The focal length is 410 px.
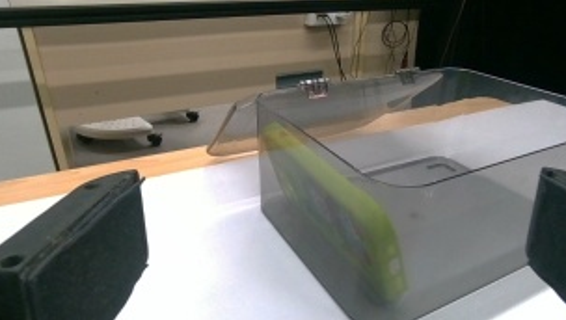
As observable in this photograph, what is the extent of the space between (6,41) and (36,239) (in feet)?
4.373

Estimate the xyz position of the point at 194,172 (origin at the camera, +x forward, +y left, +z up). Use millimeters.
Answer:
(406, 88, -12)

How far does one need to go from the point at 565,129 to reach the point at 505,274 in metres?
0.135

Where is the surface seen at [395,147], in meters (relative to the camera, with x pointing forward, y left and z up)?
(0.424, -0.119, 0.013)

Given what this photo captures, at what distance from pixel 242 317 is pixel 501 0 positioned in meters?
1.543

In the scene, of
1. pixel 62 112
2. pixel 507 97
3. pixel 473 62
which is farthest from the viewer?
pixel 473 62

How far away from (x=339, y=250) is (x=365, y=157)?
7.63 inches

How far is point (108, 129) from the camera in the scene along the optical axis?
1.854 m

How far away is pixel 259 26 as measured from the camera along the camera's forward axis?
1.440m

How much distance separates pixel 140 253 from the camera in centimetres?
9.0

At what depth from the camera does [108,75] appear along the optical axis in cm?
130.0

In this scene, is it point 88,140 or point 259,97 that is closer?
point 259,97

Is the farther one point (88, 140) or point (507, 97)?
point (88, 140)

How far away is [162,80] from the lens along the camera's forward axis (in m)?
1.385

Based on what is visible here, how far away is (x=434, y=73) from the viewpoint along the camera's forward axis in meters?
0.395

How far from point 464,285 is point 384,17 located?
158.8 centimetres

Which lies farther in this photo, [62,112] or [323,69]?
[323,69]

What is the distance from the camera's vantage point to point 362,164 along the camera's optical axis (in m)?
0.415

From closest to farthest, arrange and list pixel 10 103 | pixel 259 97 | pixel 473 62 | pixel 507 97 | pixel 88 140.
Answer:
pixel 259 97
pixel 507 97
pixel 10 103
pixel 473 62
pixel 88 140

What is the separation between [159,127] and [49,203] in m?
1.863

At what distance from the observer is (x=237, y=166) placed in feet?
1.365

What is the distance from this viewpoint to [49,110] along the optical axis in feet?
4.124

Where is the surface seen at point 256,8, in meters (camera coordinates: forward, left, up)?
(1.106, 0.073, 0.415)
